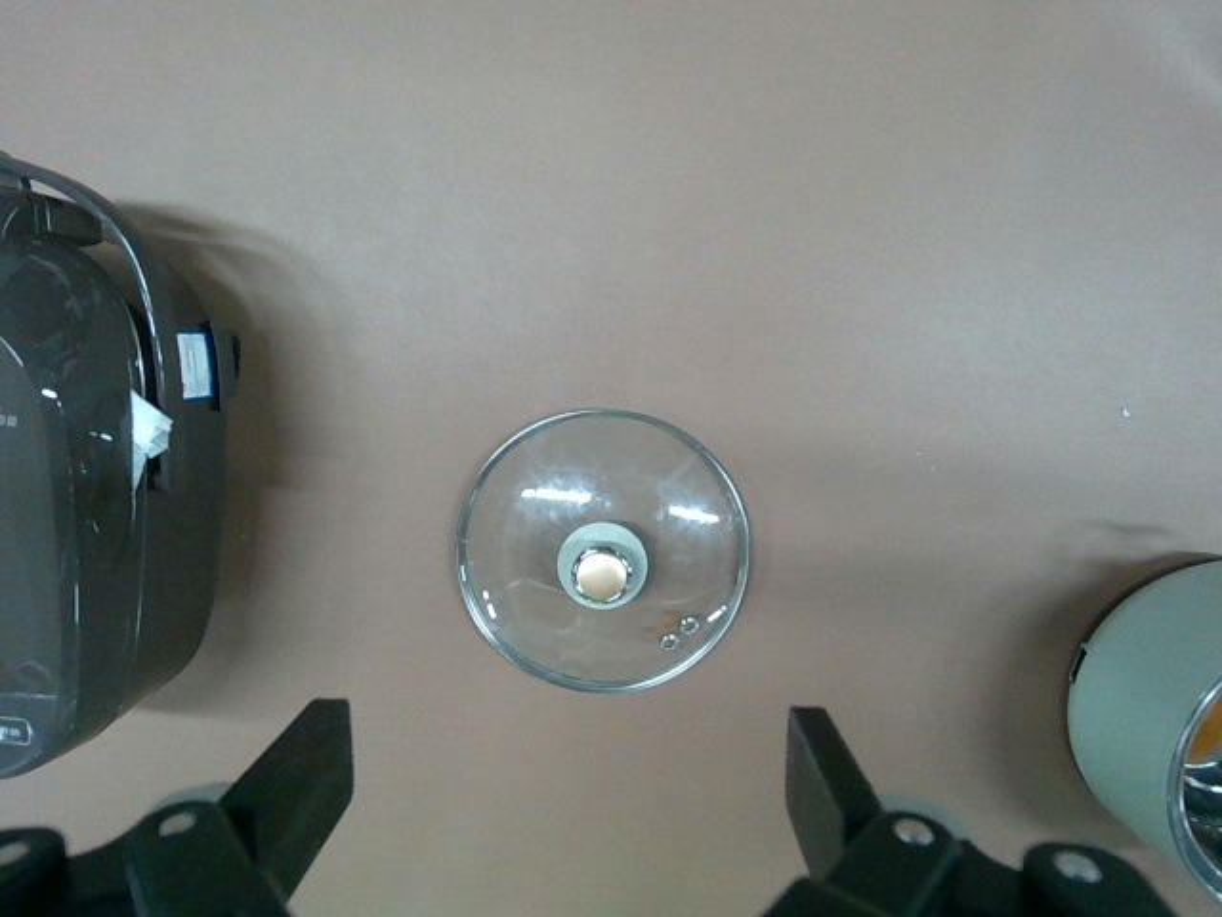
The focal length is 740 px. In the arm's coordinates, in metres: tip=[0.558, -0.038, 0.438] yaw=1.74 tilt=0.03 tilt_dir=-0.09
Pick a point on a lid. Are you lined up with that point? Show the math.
Lid: at (604, 554)
Spot straight below the gripper: (609, 479)
Gap right in the image ~ -0.003 m
Gap up in the image ~ -0.050 m
Image right, in the arm's axes = (cos(yaw), sin(yaw)) = (cos(1.74), sin(1.74)) = (-0.168, 0.986)
Image up, in the arm's axes = (-sin(yaw), cos(yaw)) = (-0.986, -0.168)
Move = gap right * image right + gap up * image up = -0.003 * (-0.168, 0.986) + (-0.050) * (-0.986, -0.168) = (0.050, 0.005) m
New position = tip + move = (0.558, -0.038) + (0.050, 0.005) = (0.608, -0.033) m
Length of the move = sqrt(0.050**2 + 0.005**2) = 0.050 m
Lined up (within 0.02 m)? 0.050 >= 0.02, so no
